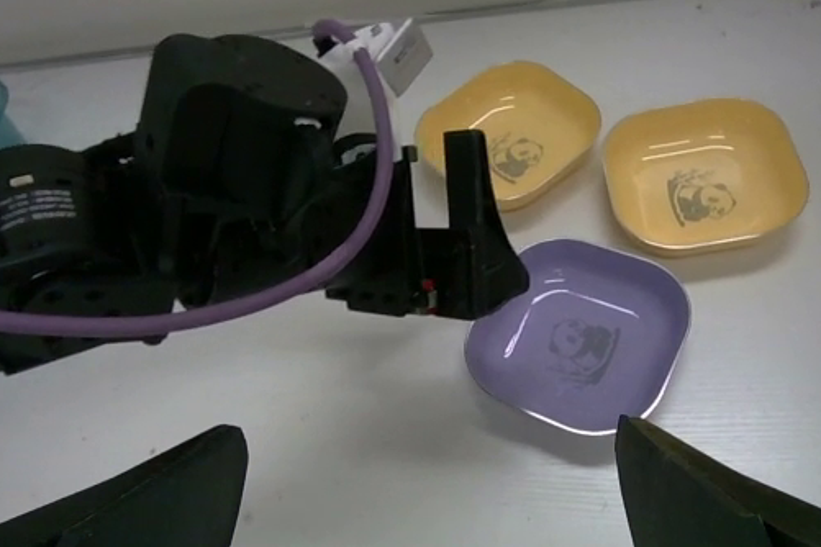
To be level with the purple plate seen at (577, 354), the gripper must still advance 227 mm.
With respect to the gripper tips, the lateral displacement of the purple plate seen at (577, 354) is 100 mm right.
